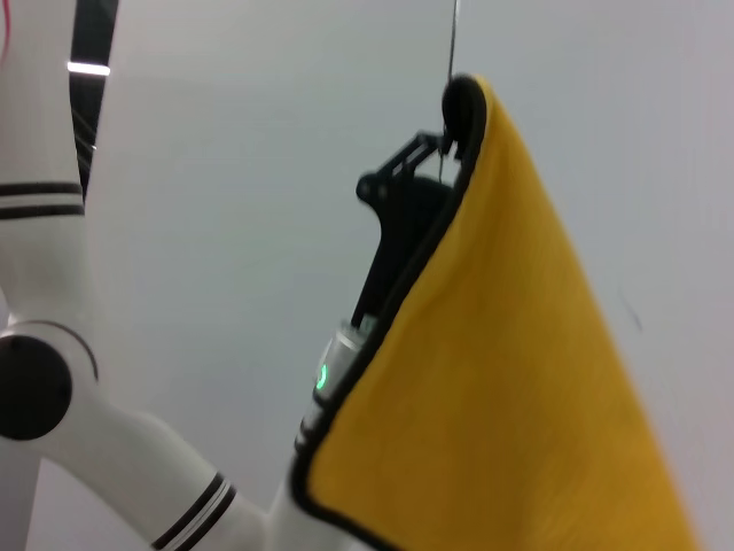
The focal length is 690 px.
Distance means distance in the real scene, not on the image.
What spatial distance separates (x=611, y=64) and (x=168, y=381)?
0.656 meters

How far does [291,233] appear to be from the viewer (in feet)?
2.728

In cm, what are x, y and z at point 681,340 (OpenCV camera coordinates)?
(35.8, 7.4, 81.7)

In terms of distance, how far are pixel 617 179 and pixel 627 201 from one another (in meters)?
0.029

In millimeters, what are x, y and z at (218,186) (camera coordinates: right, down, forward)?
(-189, -110, 840)

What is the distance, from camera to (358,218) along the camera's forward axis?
2.738 ft

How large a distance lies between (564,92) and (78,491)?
73.4 centimetres

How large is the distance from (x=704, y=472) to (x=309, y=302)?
0.492 m

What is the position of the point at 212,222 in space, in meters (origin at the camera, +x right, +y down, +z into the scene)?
(-0.194, -0.066, 0.833)

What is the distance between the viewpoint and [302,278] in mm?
823

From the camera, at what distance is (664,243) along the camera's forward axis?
0.834m

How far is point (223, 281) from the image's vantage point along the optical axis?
0.821 metres

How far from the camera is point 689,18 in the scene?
874 mm

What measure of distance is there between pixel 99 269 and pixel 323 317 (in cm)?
27.0

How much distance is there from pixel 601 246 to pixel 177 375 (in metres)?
0.521

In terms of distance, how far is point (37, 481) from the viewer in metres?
0.784

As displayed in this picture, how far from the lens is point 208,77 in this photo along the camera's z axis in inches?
33.90

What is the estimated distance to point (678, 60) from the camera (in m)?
0.867
